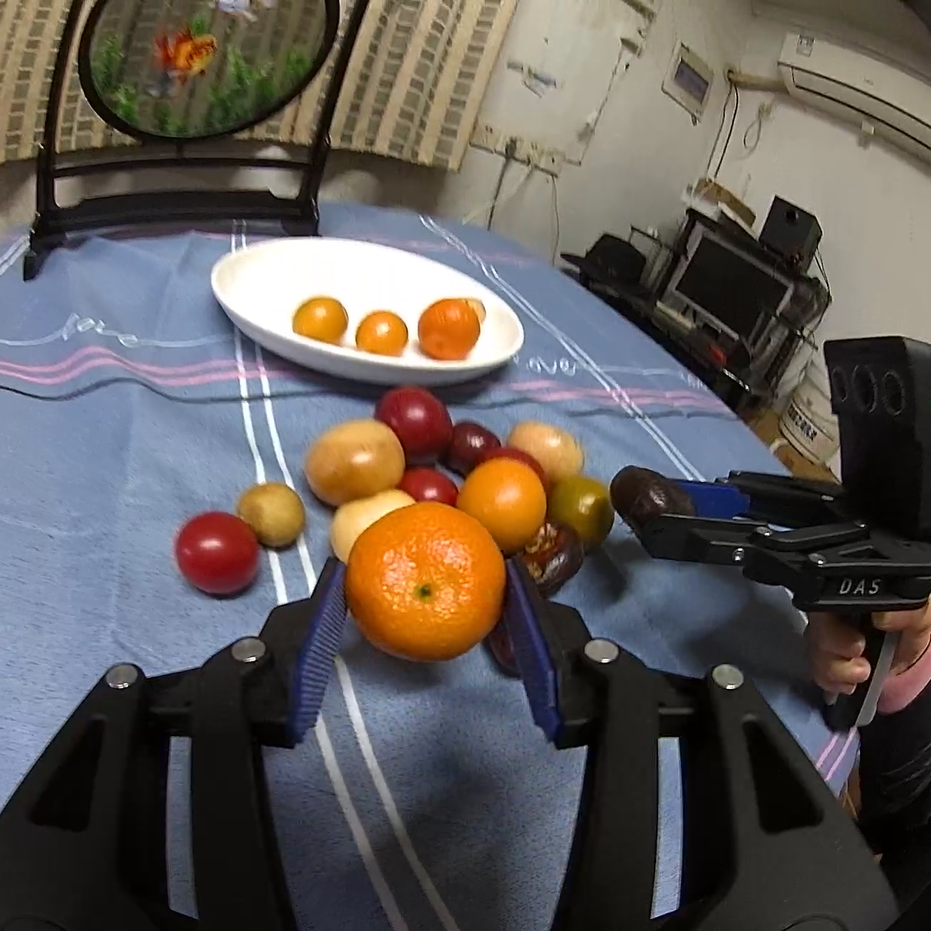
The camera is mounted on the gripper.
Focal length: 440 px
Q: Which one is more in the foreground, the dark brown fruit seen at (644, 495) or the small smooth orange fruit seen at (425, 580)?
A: The small smooth orange fruit, it seems.
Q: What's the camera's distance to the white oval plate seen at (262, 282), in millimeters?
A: I'd estimate 335 millimeters.
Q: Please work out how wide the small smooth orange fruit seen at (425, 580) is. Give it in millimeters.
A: Maybe 42 millimeters.
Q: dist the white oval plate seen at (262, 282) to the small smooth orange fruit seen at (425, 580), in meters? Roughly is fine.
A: roughly 0.32 meters
